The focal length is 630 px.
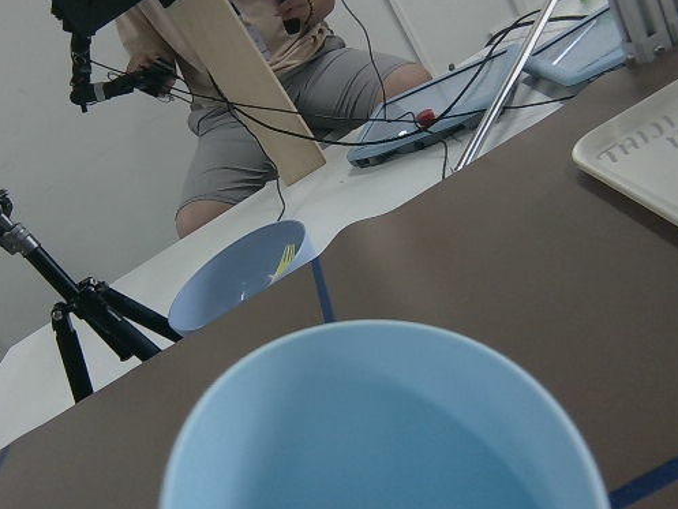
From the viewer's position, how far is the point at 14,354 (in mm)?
1339

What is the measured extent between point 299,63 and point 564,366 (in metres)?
1.31

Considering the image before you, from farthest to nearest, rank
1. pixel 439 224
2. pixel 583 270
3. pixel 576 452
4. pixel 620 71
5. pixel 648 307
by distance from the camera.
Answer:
1. pixel 620 71
2. pixel 439 224
3. pixel 583 270
4. pixel 648 307
5. pixel 576 452

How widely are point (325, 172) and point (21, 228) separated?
605 millimetres

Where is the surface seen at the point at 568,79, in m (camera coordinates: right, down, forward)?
(0.313, -0.239, 0.863)

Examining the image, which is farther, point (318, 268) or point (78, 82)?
point (78, 82)

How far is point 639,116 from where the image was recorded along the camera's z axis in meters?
0.52

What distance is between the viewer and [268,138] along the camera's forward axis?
1.19 m

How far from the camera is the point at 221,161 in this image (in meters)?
1.48

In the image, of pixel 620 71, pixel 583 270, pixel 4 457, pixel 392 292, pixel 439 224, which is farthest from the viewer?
pixel 4 457

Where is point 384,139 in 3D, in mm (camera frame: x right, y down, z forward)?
(76, -194, 1063)

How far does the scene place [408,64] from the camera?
134.3 centimetres

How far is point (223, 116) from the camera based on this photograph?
157.9cm

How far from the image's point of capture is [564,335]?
385 millimetres

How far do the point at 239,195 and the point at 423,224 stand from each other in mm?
905

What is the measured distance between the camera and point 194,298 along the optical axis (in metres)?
0.81

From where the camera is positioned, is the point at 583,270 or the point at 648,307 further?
the point at 583,270

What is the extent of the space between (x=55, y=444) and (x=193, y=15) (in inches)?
30.08

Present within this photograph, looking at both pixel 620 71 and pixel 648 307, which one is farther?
pixel 620 71

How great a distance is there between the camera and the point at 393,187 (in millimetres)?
954

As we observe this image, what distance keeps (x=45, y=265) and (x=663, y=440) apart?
0.63 metres

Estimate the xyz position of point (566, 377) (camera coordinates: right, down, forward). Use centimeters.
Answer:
(12.7, 6.9, 36.0)

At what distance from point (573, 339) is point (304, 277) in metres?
0.31
